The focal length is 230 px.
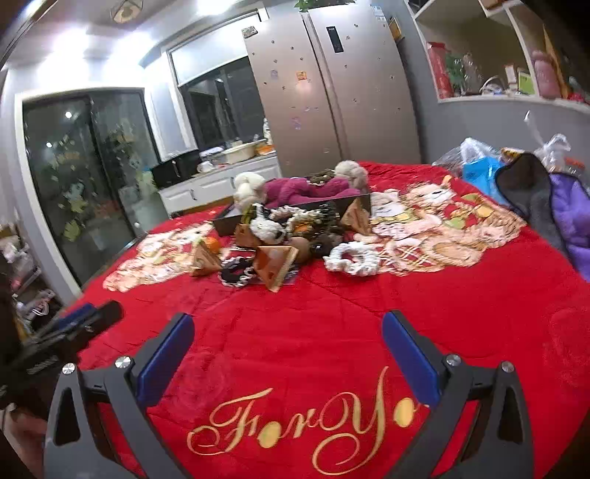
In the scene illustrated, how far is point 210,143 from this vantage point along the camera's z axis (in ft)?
7.28

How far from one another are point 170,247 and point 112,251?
1.67 m

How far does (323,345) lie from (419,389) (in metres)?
0.12

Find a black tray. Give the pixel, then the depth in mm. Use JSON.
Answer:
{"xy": [332, 208], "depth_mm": 352}

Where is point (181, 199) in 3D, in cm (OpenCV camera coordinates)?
(-105.6, -45.9, 201.9)

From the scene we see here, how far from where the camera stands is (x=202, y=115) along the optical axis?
2.07 meters

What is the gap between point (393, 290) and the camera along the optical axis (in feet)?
0.68

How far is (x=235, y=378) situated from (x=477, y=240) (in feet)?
1.07

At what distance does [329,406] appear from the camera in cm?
12.6

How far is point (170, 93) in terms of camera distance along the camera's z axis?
5.933 feet

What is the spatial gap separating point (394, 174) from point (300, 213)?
0.34 metres

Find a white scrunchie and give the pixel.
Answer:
[352,260]

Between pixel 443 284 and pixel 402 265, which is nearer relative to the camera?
pixel 443 284

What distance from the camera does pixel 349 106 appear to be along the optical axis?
3.590 feet

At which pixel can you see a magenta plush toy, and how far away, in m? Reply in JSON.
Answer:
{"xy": [295, 188], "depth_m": 0.431}

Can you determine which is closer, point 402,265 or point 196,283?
point 402,265

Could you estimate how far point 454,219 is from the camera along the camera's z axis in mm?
282

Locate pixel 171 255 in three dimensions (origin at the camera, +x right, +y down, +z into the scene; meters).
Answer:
(-0.251, 0.019, 0.440)

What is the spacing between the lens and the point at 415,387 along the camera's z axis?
2.62 inches

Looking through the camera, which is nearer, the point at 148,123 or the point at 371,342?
the point at 371,342
